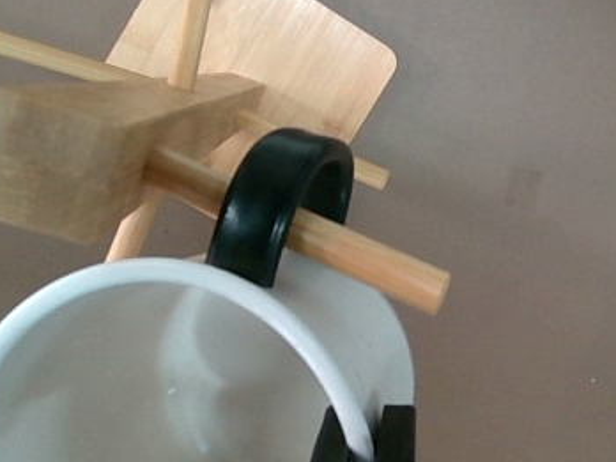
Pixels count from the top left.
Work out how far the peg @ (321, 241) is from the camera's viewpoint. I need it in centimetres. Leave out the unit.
15.3

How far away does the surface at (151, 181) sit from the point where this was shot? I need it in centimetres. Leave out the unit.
17.0

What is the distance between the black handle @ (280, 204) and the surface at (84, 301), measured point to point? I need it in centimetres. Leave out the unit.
5.0

